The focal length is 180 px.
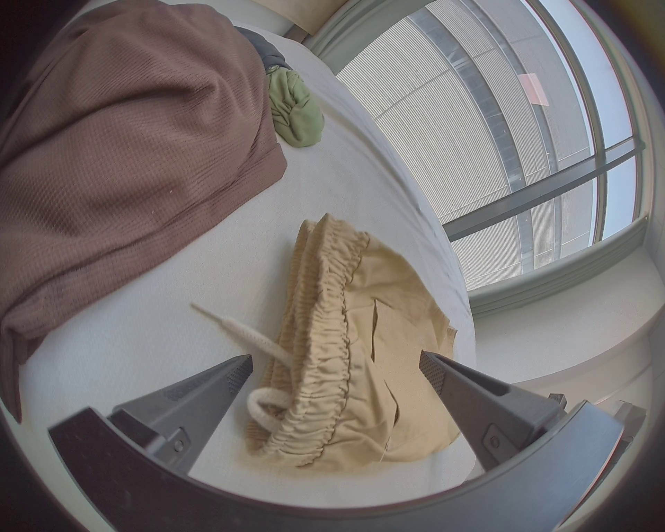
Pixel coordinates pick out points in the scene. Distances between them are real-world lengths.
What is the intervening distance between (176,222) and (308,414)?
0.12 m

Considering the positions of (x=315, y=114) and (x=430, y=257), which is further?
(x=430, y=257)

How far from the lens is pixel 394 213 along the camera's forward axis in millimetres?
356

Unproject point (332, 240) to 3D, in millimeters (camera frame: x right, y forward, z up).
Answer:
(0, 105, 15)

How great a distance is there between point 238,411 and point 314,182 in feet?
0.71

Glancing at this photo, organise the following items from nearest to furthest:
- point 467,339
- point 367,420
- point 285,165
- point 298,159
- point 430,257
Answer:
1. point 367,420
2. point 285,165
3. point 298,159
4. point 430,257
5. point 467,339

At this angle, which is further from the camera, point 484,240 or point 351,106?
point 484,240

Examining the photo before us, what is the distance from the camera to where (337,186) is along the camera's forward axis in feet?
0.75

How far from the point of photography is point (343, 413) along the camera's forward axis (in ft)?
0.23

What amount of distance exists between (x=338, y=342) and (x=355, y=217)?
18.3cm

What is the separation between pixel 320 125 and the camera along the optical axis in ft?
0.65

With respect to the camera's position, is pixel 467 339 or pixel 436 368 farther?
pixel 467 339

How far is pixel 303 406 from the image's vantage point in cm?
6.2

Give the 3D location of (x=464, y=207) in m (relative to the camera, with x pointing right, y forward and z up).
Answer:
(1.008, 1.141, 0.455)

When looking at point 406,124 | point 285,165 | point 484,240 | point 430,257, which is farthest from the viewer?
point 484,240

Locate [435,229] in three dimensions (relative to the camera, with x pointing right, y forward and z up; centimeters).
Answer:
(50.4, 79.2, 18.4)

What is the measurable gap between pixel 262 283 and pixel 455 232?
1.49 metres

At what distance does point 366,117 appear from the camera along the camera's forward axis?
2.024ft

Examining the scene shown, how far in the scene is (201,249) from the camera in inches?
3.68

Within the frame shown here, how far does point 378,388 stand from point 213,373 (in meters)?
0.08

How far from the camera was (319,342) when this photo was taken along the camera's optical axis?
0.08 m

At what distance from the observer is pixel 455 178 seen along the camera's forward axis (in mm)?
1019

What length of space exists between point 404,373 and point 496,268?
183.4cm
